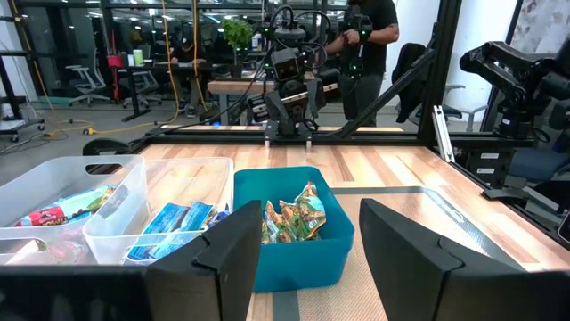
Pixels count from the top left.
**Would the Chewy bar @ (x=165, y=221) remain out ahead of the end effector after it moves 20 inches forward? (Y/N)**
N.

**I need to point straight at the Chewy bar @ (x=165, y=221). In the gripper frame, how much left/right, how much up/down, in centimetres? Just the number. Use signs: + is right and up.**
(-17.0, -14.3)

